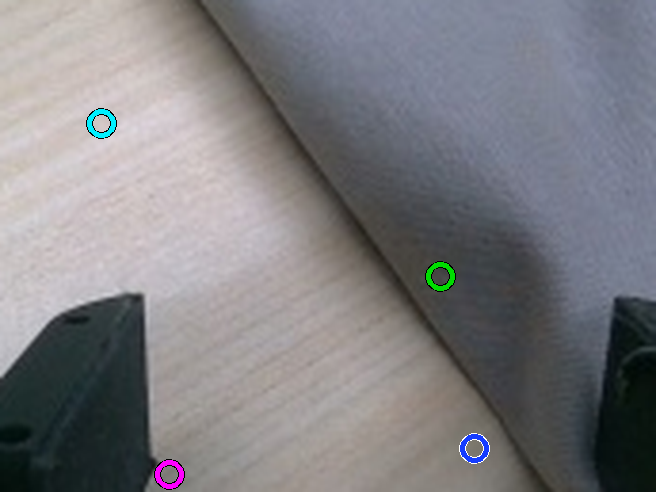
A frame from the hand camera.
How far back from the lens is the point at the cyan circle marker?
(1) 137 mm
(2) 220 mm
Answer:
1
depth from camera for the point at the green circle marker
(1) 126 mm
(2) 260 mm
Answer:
1
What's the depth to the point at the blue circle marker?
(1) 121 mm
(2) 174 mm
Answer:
1
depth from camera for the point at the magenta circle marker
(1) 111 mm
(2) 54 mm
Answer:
1
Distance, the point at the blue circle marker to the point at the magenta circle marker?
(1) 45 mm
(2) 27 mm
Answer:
1
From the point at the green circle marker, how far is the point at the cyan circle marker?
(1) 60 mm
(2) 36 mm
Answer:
1
